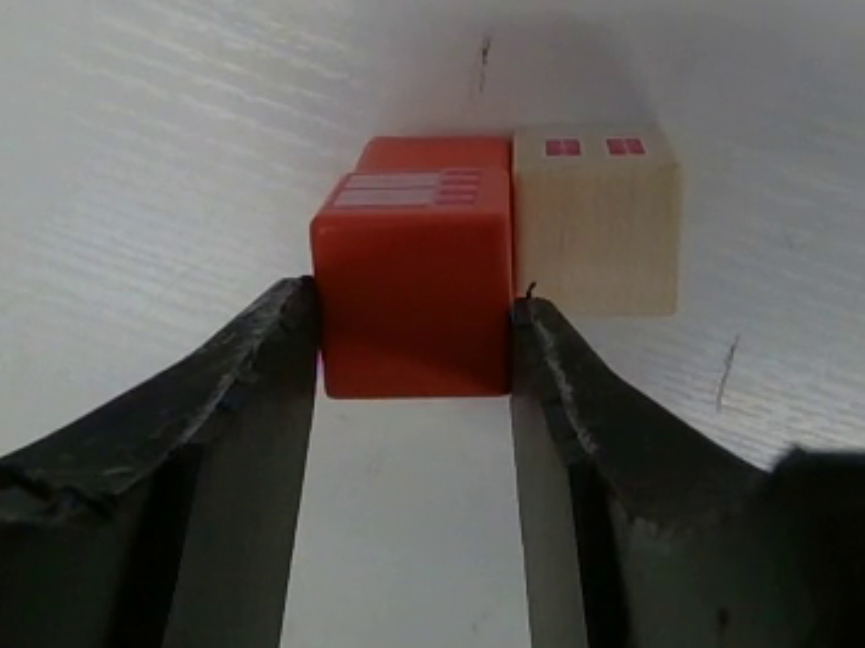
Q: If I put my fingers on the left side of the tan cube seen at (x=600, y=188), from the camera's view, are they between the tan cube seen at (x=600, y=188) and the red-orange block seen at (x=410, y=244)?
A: Yes.
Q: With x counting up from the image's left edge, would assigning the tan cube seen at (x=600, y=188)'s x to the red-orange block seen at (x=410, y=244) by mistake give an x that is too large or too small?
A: Too large.
